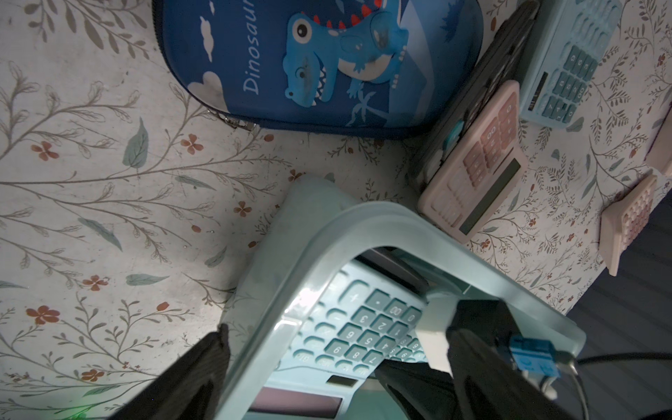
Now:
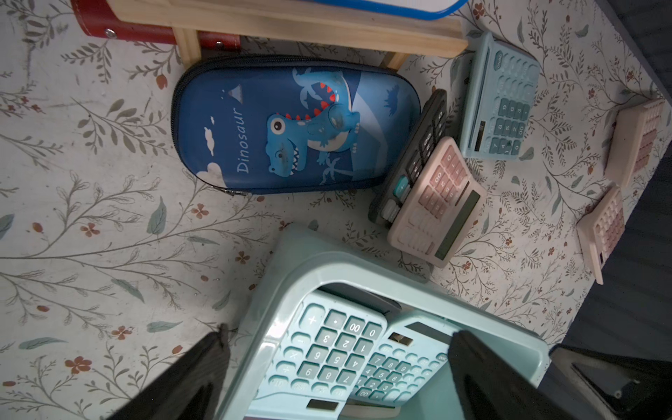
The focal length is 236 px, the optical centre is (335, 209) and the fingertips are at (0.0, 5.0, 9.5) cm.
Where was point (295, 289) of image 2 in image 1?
[332, 252]
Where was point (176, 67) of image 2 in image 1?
out of view
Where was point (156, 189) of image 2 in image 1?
[134, 107]
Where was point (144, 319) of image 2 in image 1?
[122, 270]
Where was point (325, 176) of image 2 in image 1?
[354, 114]
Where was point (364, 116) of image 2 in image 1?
[413, 38]
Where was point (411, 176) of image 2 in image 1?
[465, 124]
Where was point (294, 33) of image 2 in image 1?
out of view
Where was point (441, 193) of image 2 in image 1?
[487, 155]
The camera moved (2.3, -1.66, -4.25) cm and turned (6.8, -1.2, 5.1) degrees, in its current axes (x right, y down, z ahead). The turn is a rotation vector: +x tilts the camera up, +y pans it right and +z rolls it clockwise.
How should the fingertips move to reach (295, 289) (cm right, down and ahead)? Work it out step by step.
In image 1: (332, 252)
Lens distortion: small
With the camera's turn undone = (332, 252) rotated by (-6.8, 1.2, -5.1) degrees = (342, 282)
Parallax in x = 342 - 295 = 47 px
Pixels from centre = 342 - 335 = 7 px
Depth = (focal length · move right - pixels from centre · move ahead) / parallax = (236 · 2.3 - 7 · (-4.25)) / 47 = (542.8 - (-29.75)) / 47 = 572.55 / 47 = 12.2 cm
Right of the camera ≈ -2.1 cm
Down from the camera ≈ 3.9 cm
From the fingertips = (right, down, depth) - fingertips = (-2.1, 3.9, 12.2) - (0.0, 5.0, 9.5) = (-2.1, -1.1, 2.7) cm
Would closing now pinch that exact spot? no
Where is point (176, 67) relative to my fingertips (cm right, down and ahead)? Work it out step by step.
In image 1: out of view, so can't triangulate
Depth ≈ 19.6 cm
Right of the camera ≈ -13.2 cm
Down from the camera ≈ -11.1 cm
From the fingertips = (right, down, depth) - fingertips = (-13.2, -11.1, 19.6) - (0.0, 5.0, 9.5) = (-13.2, -16.1, 10.1) cm
Would closing now pinch that exact spot? no
